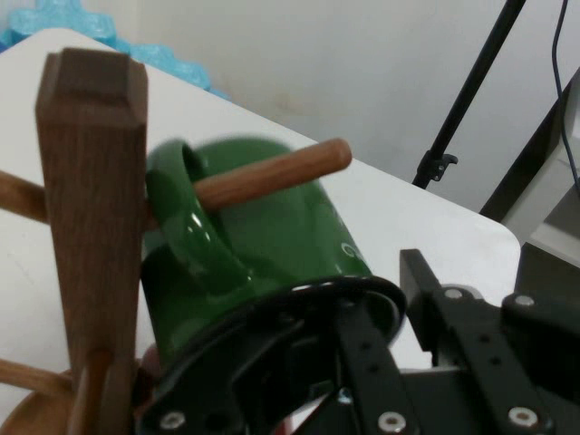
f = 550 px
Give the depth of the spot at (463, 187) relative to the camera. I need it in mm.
1064

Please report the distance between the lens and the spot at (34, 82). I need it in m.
0.57

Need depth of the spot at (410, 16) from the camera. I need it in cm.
88

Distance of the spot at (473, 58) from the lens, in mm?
888

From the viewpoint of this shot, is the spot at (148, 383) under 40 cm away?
yes

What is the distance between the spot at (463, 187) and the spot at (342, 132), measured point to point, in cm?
26

